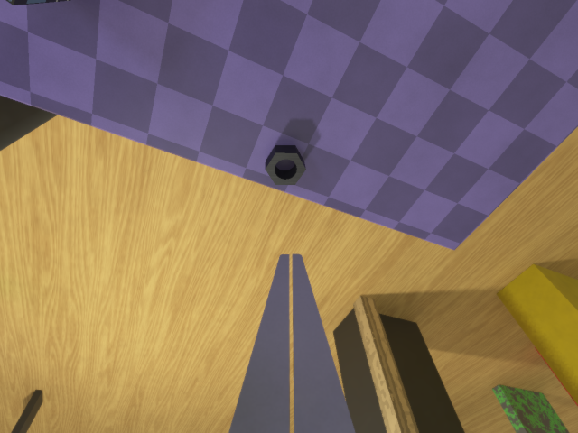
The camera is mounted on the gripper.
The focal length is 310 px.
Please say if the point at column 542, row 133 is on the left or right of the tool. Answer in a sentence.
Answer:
From the hand's current position, the point at column 542, row 133 is to the right.
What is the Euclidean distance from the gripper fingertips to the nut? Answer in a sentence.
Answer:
The separation between the fingertips and the nut measures 12.0 centimetres.
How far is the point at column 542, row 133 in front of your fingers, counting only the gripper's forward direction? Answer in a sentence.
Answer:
Counting only the direction the gripper points, the point at column 542, row 133 is ahead of the jaw tips by 13.5 centimetres.
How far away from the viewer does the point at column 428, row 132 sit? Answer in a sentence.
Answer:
Relative to the camera, the point at column 428, row 132 sits at a depth of 22.8 centimetres.
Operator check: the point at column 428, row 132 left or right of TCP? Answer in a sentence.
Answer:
To line up with the point at column 428, row 132, the gripper must shift right.
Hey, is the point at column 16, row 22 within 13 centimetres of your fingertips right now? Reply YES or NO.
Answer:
NO
